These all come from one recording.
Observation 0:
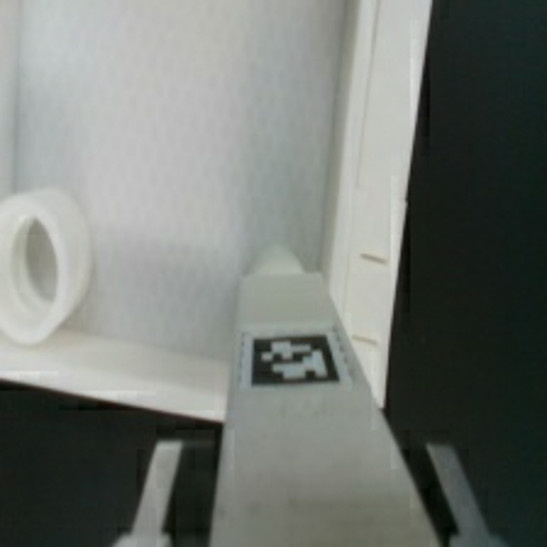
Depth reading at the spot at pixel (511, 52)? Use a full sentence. The z-distance from the camera to the spot at pixel (511, 52) is 18.4 cm.
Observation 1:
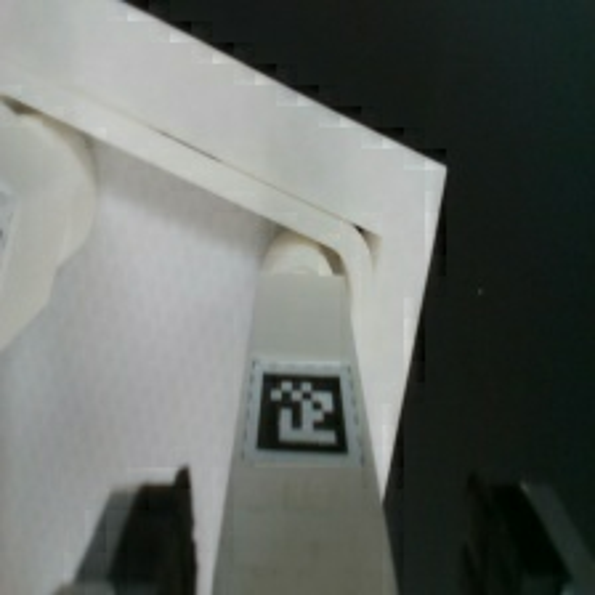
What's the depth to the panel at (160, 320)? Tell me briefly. The panel at (160, 320) sits 18.6 cm from the camera.
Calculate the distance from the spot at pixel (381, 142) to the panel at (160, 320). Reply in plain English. Straight-line distance, the spot at pixel (381, 142) to the panel at (160, 320): 10.4 cm.
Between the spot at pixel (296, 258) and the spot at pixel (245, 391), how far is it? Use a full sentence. The spot at pixel (296, 258) lies at a distance from the spot at pixel (245, 391) of about 6.7 cm.
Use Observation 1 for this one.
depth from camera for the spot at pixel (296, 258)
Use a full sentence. The camera is separated from the spot at pixel (296, 258) by 16.2 cm.
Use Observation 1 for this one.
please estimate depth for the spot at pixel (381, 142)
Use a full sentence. The spot at pixel (381, 142) lies at roughly 15.7 cm from the camera.
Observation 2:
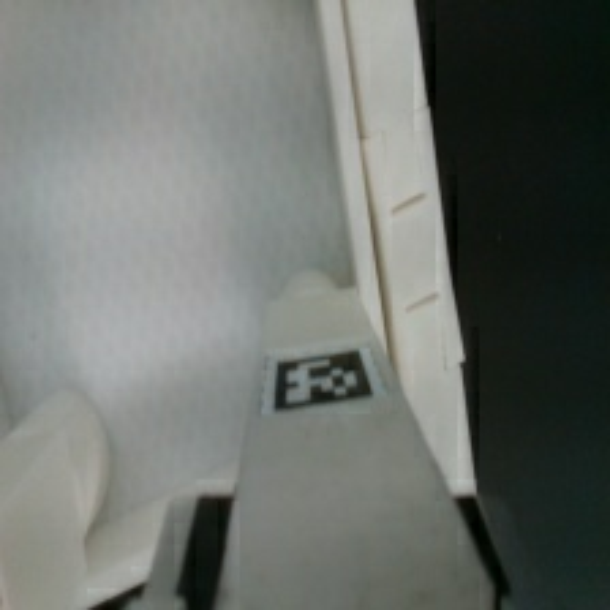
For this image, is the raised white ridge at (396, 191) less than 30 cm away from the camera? Yes.
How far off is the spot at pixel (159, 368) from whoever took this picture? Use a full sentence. Seen from the camera, the spot at pixel (159, 368) lies at a depth of 17.2 cm.
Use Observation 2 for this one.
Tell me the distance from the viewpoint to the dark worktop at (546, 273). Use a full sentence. The distance from the camera to the dark worktop at (546, 273) is 17.5 cm.
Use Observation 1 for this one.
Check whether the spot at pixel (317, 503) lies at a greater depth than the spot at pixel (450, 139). No.
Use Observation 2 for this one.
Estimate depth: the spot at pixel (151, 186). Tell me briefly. The depth of the spot at pixel (151, 186) is 16.5 cm.
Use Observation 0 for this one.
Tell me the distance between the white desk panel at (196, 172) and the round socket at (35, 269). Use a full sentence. The distance separating the white desk panel at (196, 172) and the round socket at (35, 269) is roughly 7.6 cm.
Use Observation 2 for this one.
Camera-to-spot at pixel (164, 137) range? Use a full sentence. The spot at pixel (164, 137) lies at roughly 16.3 cm from the camera.
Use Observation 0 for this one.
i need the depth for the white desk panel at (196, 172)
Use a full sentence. In camera coordinates, the white desk panel at (196, 172) has a depth of 17.8 cm.
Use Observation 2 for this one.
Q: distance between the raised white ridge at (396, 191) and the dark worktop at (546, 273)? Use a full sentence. The real-world distance between the raised white ridge at (396, 191) and the dark worktop at (546, 273) is approximately 7.6 cm.
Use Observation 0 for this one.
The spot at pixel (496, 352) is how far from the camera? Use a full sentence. Along the camera's viewing axis, the spot at pixel (496, 352) is 19.7 cm out.
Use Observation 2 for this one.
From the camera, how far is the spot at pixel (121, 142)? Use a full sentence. As far as I can tell, the spot at pixel (121, 142) is 16.3 cm from the camera.
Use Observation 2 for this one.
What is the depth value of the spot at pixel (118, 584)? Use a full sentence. The spot at pixel (118, 584) lies at roughly 14.7 cm from the camera.
